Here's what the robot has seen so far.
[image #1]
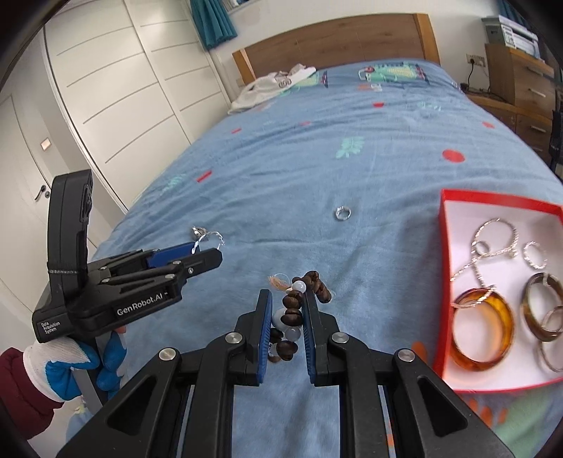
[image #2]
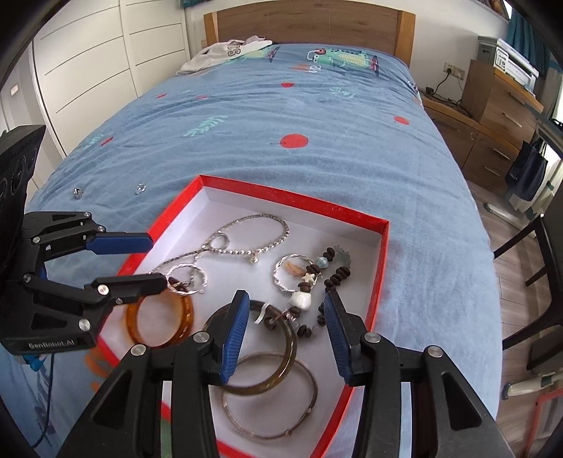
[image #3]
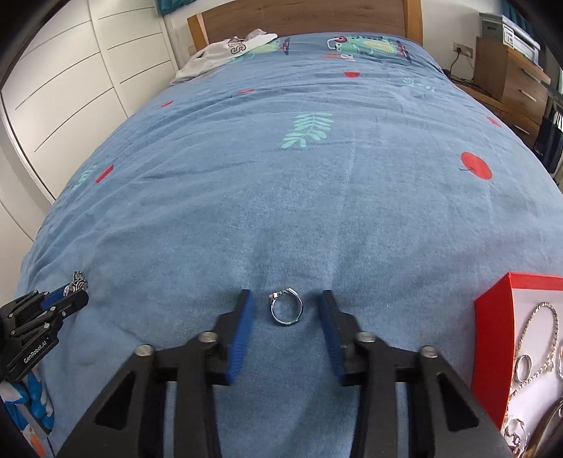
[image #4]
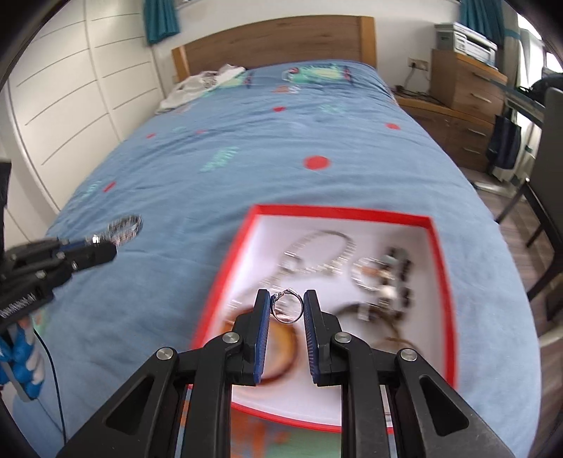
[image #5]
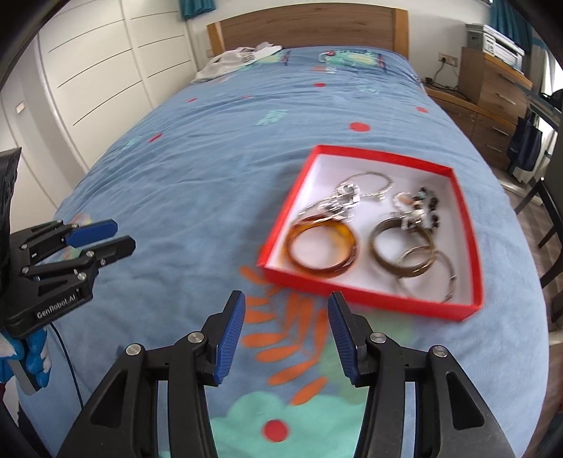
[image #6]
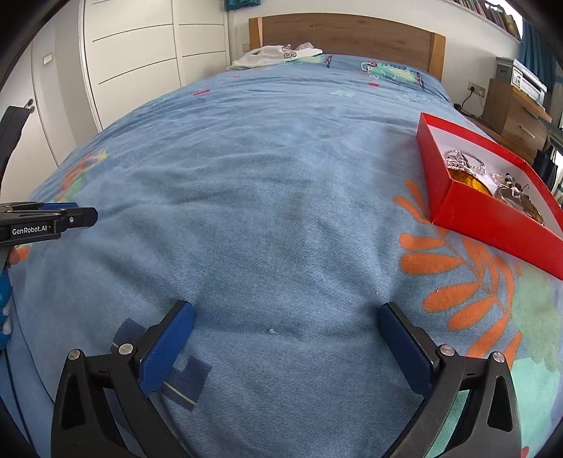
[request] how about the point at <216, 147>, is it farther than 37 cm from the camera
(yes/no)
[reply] No.
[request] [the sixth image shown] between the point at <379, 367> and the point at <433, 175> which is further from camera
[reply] the point at <433, 175>
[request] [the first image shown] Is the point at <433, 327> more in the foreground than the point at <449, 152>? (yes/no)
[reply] Yes.
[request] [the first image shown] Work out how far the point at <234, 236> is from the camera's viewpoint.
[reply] The camera is 30.4 cm from the point at <234, 236>.
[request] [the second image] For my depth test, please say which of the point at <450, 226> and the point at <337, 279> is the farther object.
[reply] The point at <450, 226> is the farther one.
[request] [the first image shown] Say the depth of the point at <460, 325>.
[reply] About 13.0 cm from the camera.
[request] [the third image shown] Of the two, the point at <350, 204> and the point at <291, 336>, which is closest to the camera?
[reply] The point at <291, 336> is closer.
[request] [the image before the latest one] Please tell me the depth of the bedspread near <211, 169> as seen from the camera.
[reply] Its depth is about 33.8 cm.
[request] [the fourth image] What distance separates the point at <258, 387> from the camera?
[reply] About 15.3 cm.
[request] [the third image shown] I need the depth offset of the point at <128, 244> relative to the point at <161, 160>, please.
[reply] Close to -7.8 cm.
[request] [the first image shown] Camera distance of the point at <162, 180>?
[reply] Roughly 70.5 cm from the viewpoint.
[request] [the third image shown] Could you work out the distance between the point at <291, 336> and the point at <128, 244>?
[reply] Approximately 16.2 cm.
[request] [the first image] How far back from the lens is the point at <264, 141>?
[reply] Estimated at 53.3 cm.
